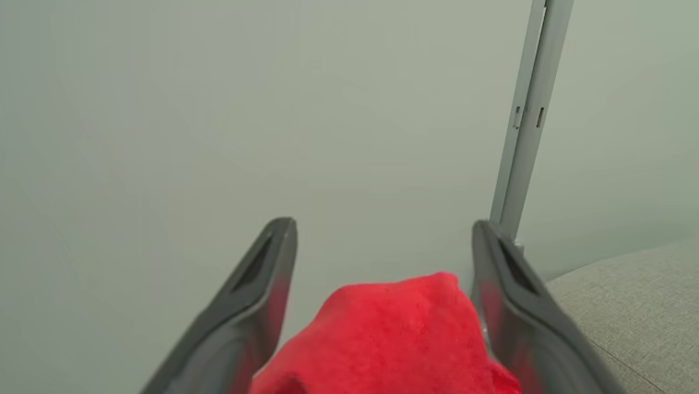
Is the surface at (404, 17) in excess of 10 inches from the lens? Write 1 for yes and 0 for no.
1
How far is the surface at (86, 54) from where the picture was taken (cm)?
around 44.6 centimeters
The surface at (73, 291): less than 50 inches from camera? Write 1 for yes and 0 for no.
1
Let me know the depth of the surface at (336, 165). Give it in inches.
around 24.3 inches
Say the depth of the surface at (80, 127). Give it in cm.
around 46.7 centimeters
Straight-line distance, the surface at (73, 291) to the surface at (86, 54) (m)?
around 0.267 meters
